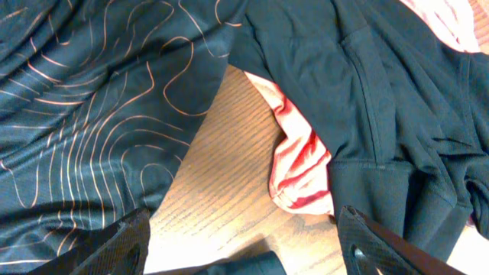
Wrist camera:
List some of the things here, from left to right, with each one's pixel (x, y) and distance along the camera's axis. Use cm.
- dark green garment: [102, 103]; 22.0 cm
- red and white cloth: [299, 182]; 23.5 cm
- dark green garment: [402, 115]; 23.1 cm

